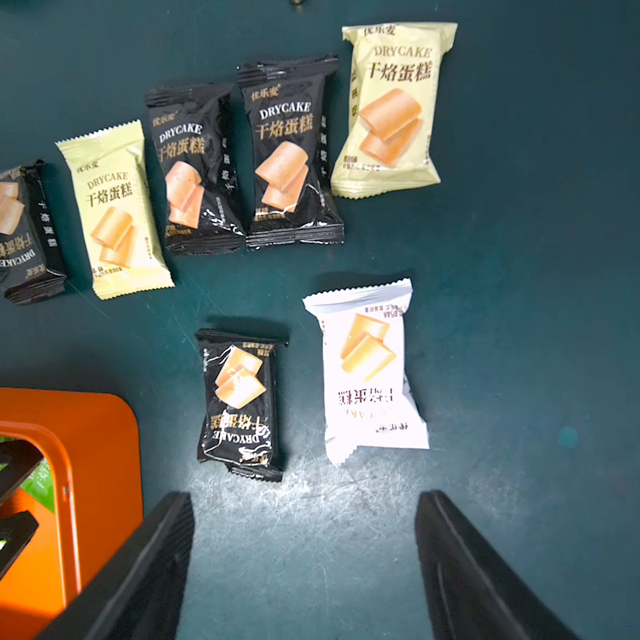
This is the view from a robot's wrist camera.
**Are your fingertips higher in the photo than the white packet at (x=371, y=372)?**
no

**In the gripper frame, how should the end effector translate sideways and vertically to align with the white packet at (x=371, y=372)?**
right 4 cm, then down 2 cm

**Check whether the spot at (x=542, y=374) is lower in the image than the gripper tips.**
no

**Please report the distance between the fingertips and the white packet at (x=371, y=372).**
roughly 11 cm

